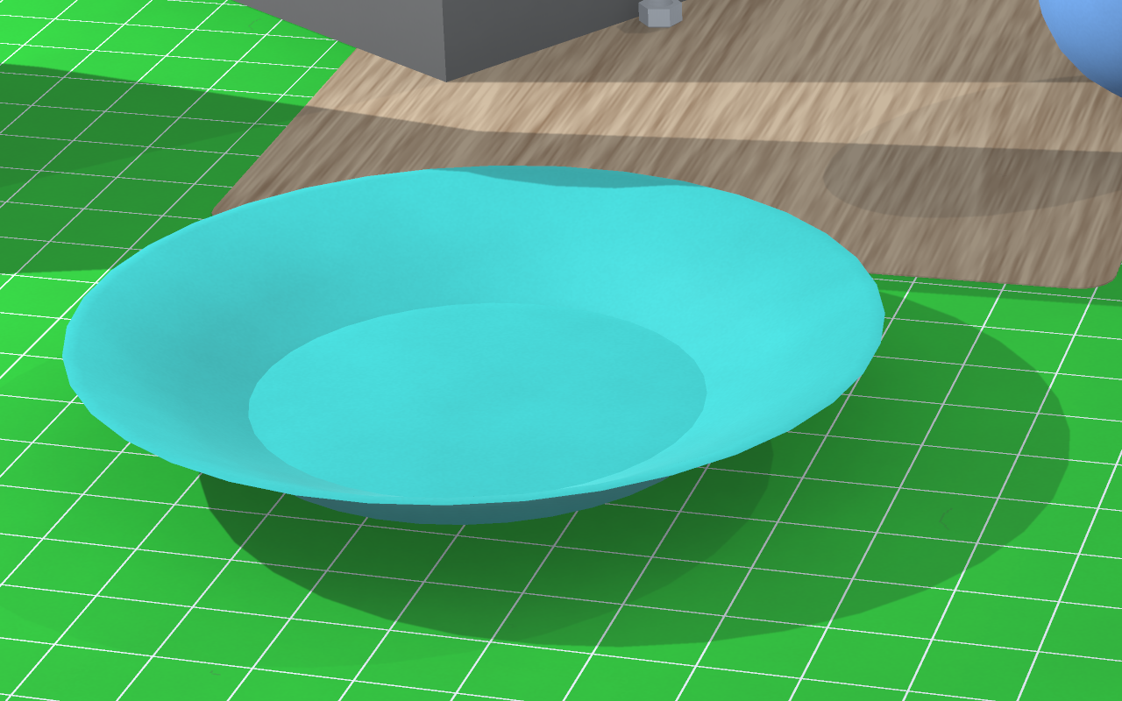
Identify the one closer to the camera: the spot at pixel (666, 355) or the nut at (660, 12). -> the spot at pixel (666, 355)
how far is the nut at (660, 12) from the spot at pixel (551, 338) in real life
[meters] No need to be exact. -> about 0.20 m
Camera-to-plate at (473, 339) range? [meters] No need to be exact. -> about 0.88 m
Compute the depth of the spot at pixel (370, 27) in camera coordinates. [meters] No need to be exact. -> about 1.04 m
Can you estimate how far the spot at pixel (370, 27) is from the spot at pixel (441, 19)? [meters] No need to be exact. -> about 0.03 m
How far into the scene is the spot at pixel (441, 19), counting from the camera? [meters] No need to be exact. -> about 1.02 m
